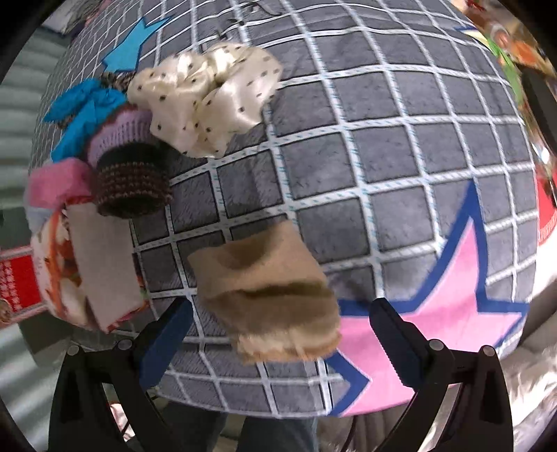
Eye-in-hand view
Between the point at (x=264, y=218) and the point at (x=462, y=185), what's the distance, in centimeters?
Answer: about 13.6cm
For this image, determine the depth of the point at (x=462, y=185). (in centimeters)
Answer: about 10.2cm
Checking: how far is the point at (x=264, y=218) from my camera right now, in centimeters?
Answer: about 13.0cm
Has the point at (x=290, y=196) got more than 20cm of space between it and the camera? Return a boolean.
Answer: false
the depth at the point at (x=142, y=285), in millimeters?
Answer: about 156mm
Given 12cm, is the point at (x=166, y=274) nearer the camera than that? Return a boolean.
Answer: false
